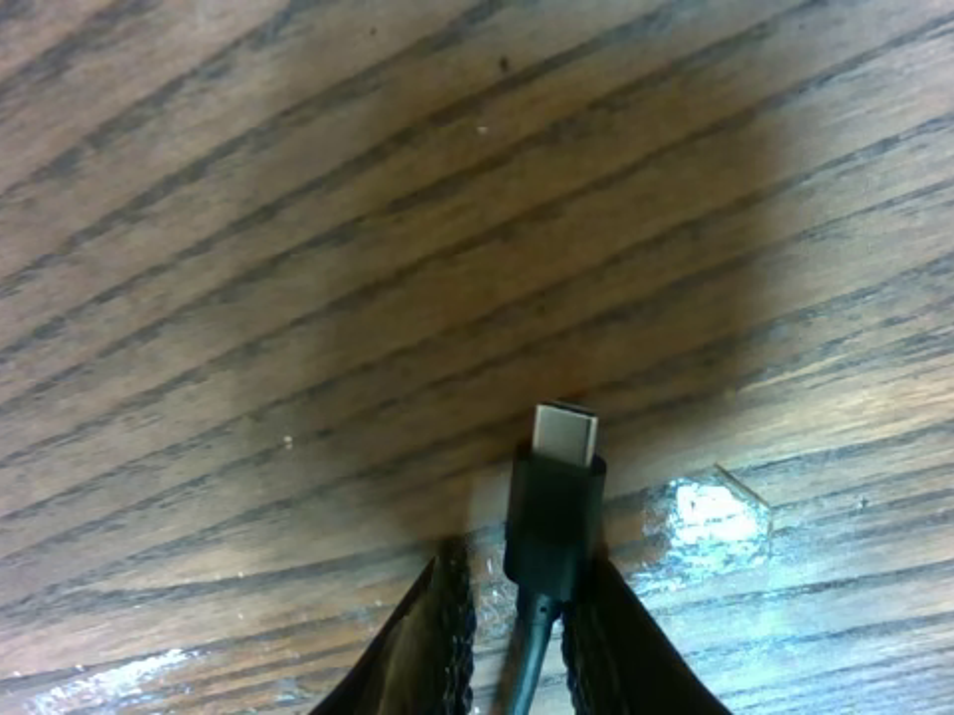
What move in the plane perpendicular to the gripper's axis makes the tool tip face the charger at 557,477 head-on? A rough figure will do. right 0 cm, then up 2 cm
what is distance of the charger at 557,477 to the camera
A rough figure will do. 8 cm
